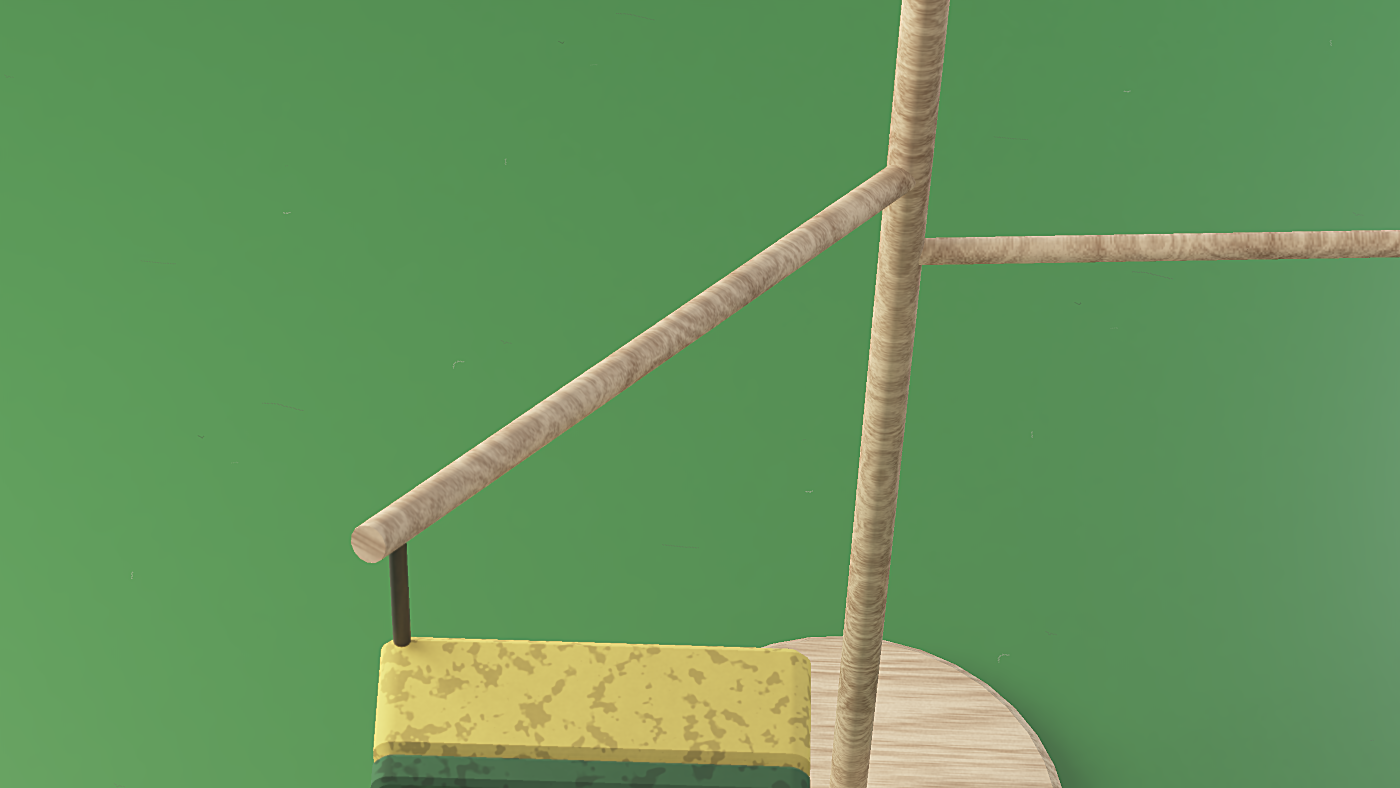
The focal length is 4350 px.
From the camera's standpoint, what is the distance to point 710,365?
118.4 centimetres

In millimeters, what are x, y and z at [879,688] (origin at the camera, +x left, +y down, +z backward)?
(-46, 75, -1104)

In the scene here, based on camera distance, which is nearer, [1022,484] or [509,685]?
[509,685]

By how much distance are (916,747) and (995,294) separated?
16.1 centimetres

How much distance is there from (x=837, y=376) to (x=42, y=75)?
248 millimetres

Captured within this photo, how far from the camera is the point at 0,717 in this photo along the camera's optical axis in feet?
3.637

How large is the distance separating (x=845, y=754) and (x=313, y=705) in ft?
0.486

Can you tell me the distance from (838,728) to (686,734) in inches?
12.21

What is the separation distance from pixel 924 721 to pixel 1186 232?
0.192 metres

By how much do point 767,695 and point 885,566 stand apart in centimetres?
24.9

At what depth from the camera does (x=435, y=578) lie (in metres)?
1.139

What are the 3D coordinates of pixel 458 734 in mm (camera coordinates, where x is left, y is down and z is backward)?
(41, 58, -737)

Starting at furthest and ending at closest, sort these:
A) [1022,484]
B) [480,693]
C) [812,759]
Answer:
[1022,484] > [812,759] > [480,693]

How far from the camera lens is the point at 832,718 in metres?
1.098

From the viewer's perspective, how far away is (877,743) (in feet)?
3.590

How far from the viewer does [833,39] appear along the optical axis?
125.8cm

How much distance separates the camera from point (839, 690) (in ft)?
3.394

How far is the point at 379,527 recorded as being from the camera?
2.340 feet

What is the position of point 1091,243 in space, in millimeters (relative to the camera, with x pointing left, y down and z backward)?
(-81, -31, -901)

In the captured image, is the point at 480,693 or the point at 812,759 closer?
the point at 480,693

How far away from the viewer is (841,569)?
45.03 inches

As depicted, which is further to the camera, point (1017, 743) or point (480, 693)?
point (1017, 743)

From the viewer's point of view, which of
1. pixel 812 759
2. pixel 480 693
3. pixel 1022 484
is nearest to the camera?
pixel 480 693
